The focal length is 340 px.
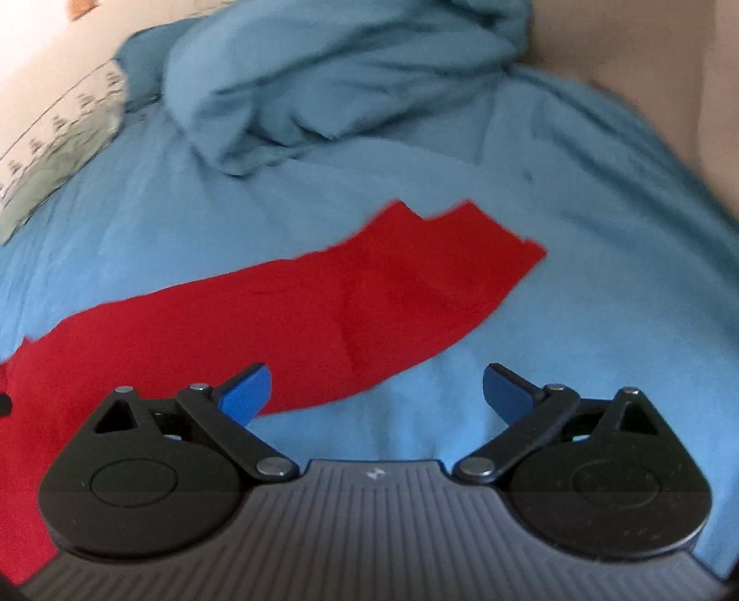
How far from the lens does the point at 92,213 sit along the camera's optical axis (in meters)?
0.47

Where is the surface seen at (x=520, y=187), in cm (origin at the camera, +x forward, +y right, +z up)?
(26.4, 12.3, 9.2)

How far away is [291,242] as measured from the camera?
26.3 centimetres

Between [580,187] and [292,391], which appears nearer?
[292,391]

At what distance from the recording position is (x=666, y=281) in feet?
0.61

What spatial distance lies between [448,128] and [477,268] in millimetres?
214

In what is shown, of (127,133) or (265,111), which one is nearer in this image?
(265,111)

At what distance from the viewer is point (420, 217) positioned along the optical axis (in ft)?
0.81

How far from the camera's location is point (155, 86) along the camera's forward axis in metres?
0.85

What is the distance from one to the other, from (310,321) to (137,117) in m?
1.18

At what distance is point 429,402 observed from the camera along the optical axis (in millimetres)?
176

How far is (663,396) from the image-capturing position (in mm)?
143

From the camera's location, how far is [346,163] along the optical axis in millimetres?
313

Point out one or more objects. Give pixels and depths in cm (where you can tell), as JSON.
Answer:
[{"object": "beige wall", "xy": [647, 69]}, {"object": "garment", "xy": [323, 304], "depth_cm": 22.3}]

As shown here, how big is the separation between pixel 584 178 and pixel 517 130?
102 millimetres

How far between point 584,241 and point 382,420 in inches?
7.52

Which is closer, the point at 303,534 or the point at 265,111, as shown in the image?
the point at 303,534

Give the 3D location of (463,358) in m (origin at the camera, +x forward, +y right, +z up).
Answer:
(0.188, 0.049, -0.035)
